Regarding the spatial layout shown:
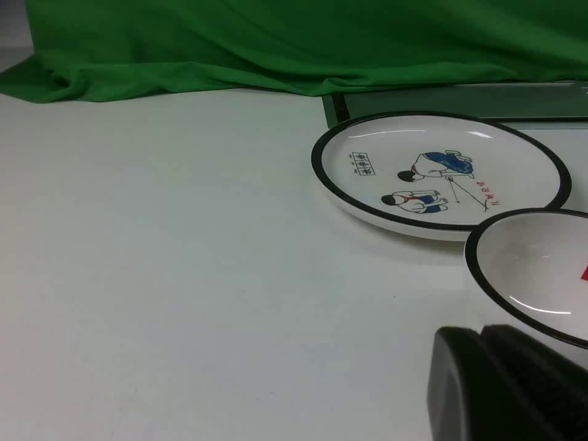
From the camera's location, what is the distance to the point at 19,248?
385 mm

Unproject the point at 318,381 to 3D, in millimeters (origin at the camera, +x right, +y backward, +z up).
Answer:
(13, -294, -86)

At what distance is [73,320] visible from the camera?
12.87 inches

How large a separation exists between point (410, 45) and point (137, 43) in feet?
0.99

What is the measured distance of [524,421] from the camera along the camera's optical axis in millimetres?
87

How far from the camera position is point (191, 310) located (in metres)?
0.34

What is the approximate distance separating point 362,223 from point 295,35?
0.29m

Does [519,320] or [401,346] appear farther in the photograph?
[401,346]

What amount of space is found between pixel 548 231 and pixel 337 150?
0.20 m

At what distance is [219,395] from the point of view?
285mm

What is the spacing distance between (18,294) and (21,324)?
0.096 ft

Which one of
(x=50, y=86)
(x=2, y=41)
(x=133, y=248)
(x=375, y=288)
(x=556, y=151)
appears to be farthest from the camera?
(x=2, y=41)

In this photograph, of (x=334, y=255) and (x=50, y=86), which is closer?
(x=334, y=255)

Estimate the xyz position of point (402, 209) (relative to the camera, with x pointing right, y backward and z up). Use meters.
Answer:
(0.081, -0.421, 0.008)

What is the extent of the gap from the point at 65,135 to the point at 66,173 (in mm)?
79

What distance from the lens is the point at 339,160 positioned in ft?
1.55

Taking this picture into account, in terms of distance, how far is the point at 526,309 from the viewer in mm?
321

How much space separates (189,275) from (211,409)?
0.353 feet

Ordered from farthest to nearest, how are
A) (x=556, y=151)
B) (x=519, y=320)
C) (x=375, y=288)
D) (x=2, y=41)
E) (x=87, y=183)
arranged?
(x=2, y=41) > (x=556, y=151) > (x=87, y=183) > (x=375, y=288) > (x=519, y=320)

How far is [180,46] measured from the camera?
24.28 inches

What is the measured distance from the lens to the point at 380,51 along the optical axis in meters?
0.63

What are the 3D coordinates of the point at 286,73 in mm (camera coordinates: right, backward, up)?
(-9, -626, 166)

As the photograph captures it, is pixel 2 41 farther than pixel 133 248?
Yes
